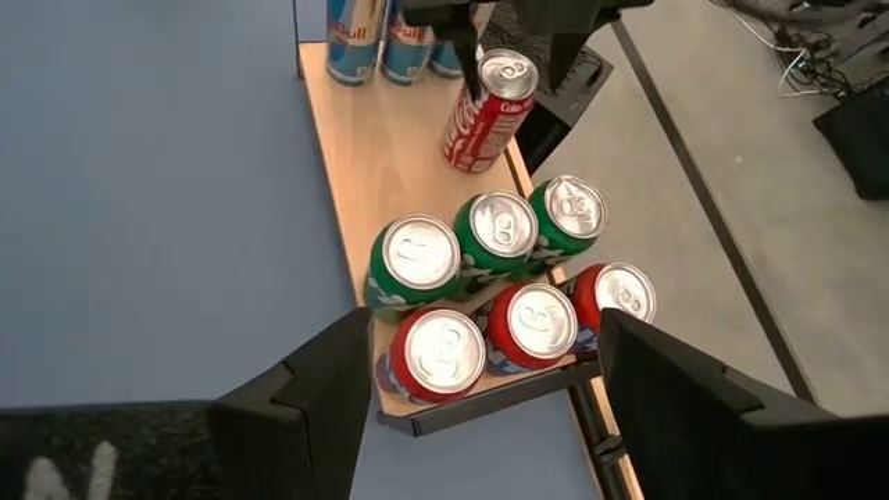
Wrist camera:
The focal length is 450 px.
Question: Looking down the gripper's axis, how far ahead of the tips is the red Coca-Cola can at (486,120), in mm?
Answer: 328 millimetres.

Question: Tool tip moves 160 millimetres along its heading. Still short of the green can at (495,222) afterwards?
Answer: Yes.

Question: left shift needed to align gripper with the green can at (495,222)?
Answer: No.

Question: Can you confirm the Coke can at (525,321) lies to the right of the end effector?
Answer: Yes.

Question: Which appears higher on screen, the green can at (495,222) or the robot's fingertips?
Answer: The green can at (495,222).

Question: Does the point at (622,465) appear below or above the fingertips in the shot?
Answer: Below.

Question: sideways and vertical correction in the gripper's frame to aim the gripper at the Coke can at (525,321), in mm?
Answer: 42 millimetres to the right and 102 millimetres down.

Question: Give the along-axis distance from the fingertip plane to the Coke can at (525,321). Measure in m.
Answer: 0.185 metres.

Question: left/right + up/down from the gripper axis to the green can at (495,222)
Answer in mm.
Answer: 23 millimetres to the right and 42 millimetres down.

